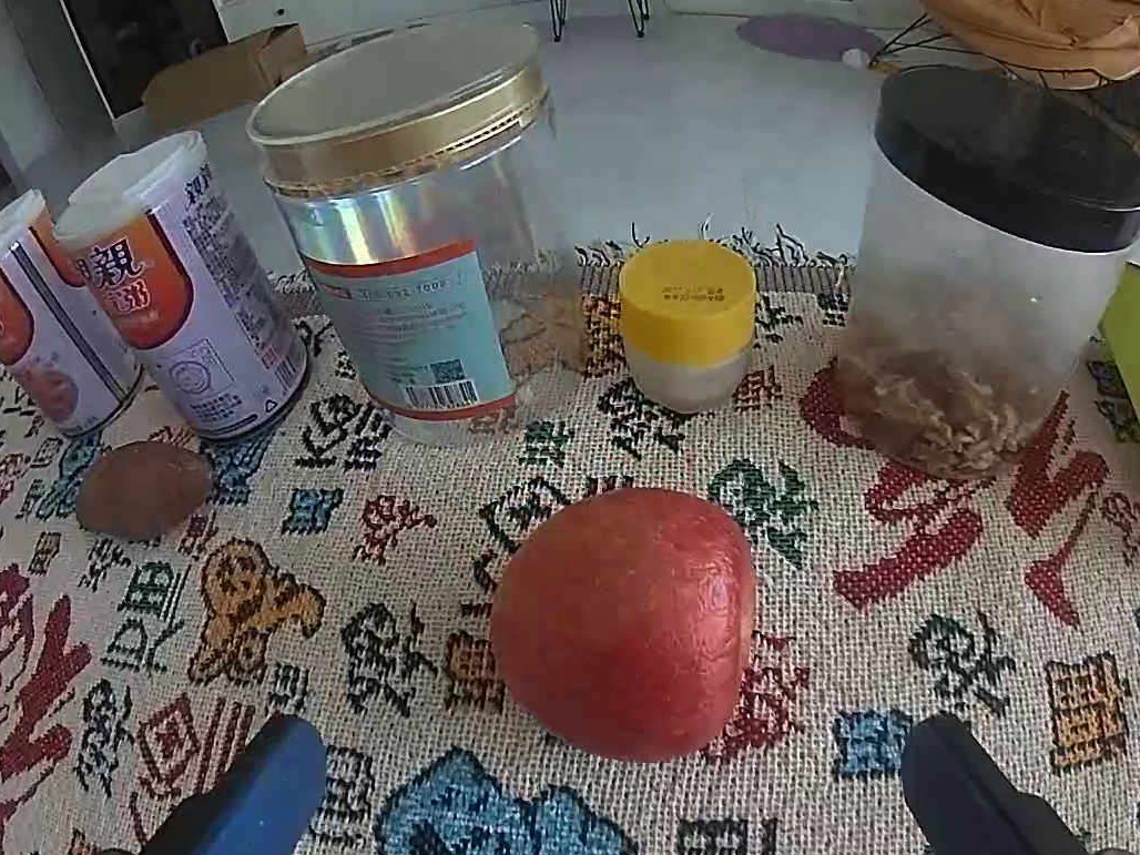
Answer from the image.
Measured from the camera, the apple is 13 cm away.
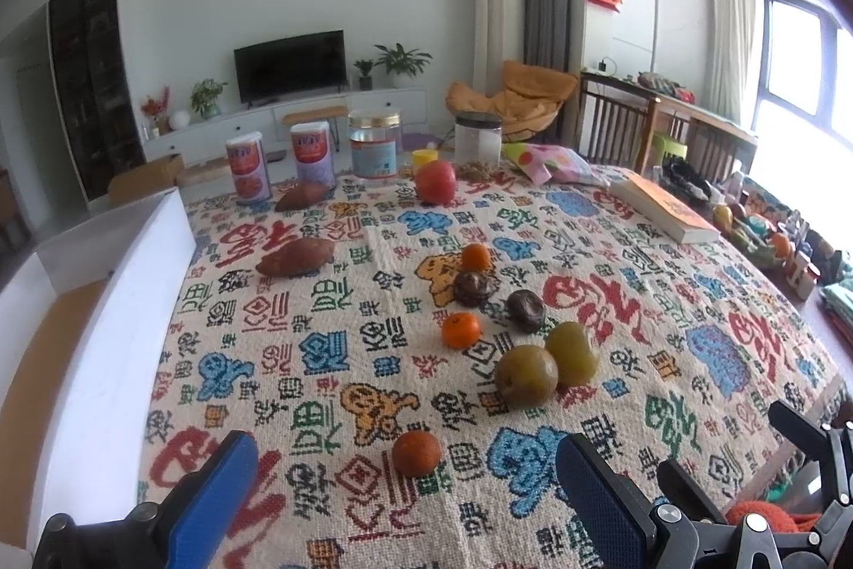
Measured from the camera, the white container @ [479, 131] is 54 cm away.
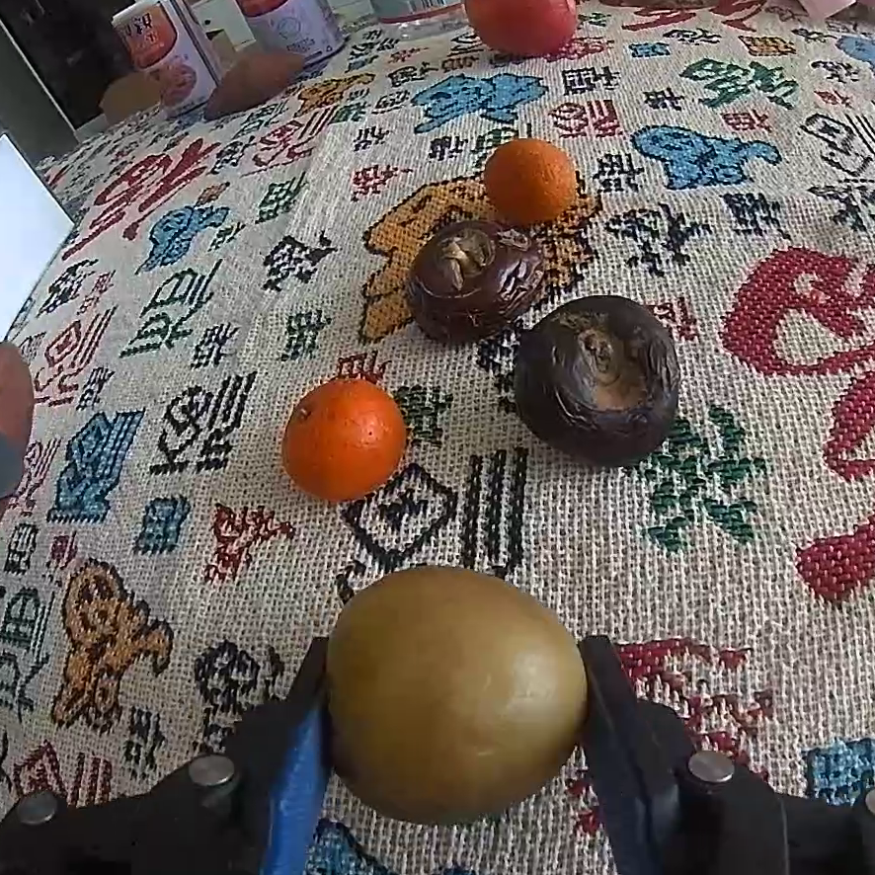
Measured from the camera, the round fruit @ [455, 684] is 9 cm away.
